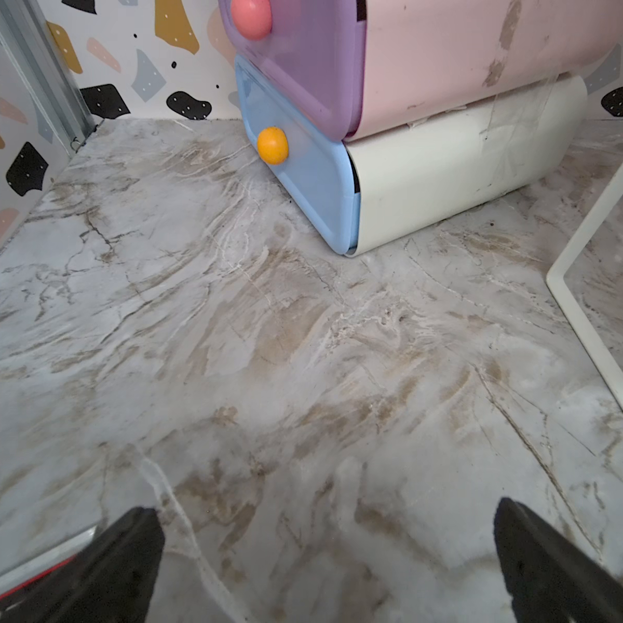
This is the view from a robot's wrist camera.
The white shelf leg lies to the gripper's right.
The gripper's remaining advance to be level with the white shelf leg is 11 cm.
